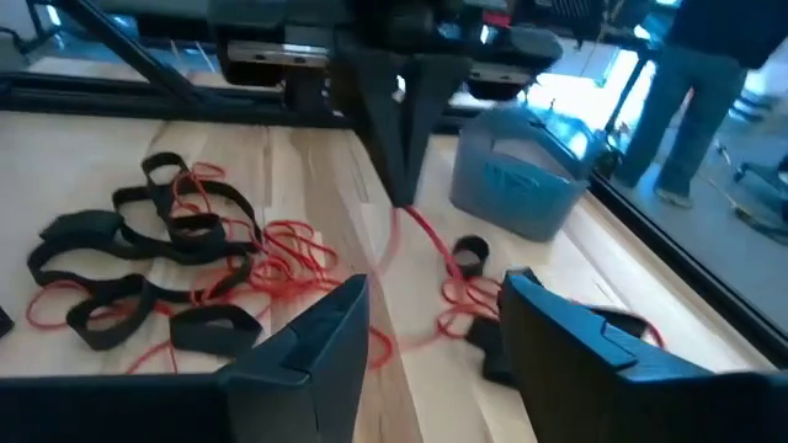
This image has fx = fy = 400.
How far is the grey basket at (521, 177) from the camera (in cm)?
38.8
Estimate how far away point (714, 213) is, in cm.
247.9
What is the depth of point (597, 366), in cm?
6.1
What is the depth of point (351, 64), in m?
0.189
